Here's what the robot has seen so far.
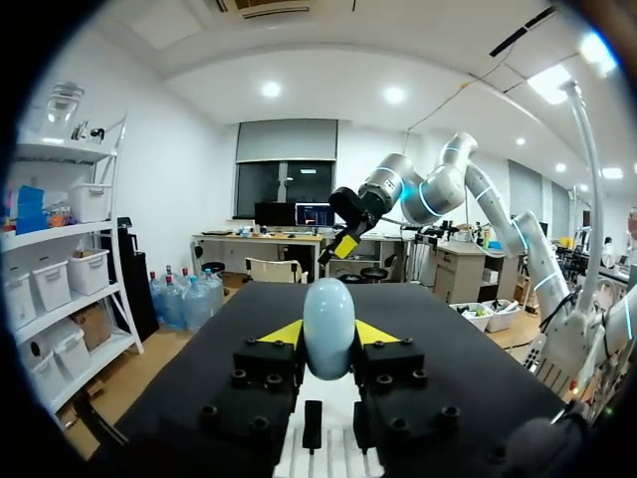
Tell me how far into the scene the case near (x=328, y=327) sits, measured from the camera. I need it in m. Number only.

0.1

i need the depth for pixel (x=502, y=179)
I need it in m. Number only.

2.8

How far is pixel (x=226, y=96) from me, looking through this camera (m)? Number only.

1.8

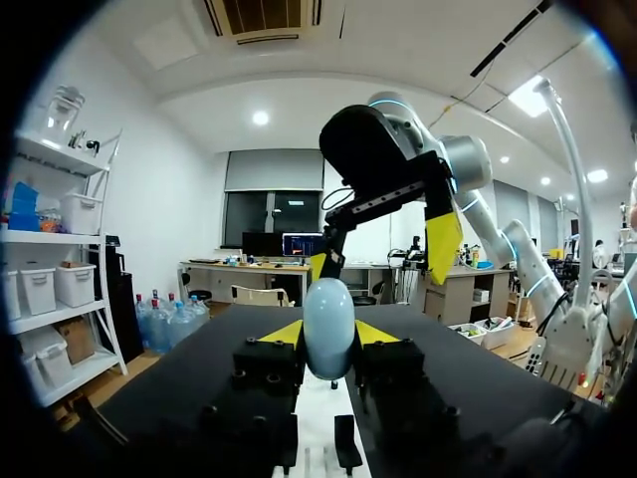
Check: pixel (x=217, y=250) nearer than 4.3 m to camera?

Yes

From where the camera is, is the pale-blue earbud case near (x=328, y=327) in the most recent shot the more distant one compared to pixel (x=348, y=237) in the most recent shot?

No

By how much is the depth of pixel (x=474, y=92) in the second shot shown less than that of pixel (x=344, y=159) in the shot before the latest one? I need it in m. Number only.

1.6

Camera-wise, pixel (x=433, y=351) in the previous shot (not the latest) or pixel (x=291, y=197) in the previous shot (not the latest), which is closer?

pixel (x=433, y=351) in the previous shot (not the latest)

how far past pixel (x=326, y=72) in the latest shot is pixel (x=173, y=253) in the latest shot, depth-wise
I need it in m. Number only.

0.6

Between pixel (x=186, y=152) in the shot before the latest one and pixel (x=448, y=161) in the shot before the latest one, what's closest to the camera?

pixel (x=448, y=161) in the shot before the latest one

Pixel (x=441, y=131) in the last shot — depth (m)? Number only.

2.1

